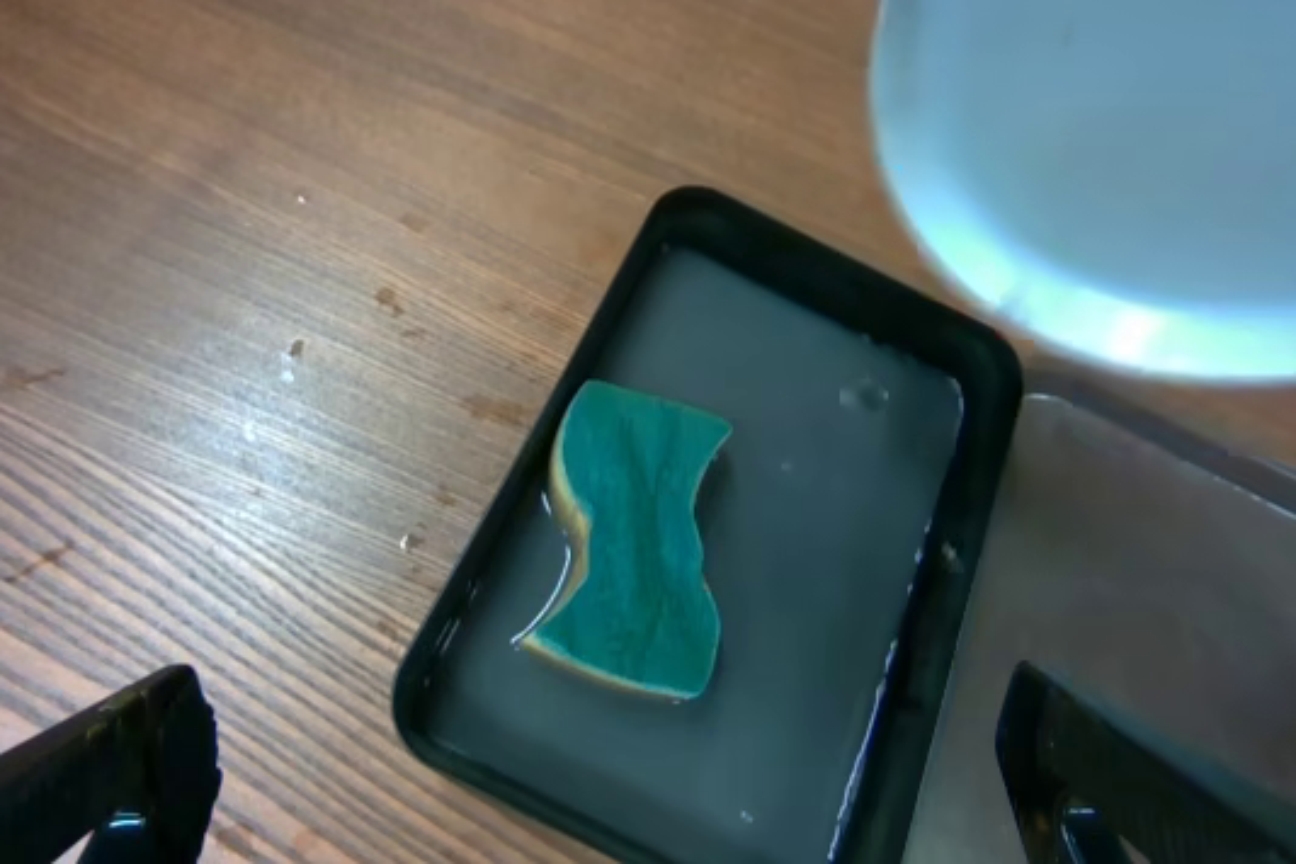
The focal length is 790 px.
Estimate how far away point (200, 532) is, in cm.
30.8
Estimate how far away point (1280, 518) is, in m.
0.395
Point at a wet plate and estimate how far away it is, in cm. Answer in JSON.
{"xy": [862, 387], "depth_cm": 38.1}
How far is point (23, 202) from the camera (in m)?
0.347
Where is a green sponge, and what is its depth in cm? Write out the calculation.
Position in the image: (624, 629)
Edges: (613, 683), (658, 398)
Span in pixels = √((658 - 613)² + (683 - 398)²) = 289 px
True span ≈ 11.4 cm
Depth = focal length · true span / span in pixels = 790 · 11.4 / 289 = 31.2 cm
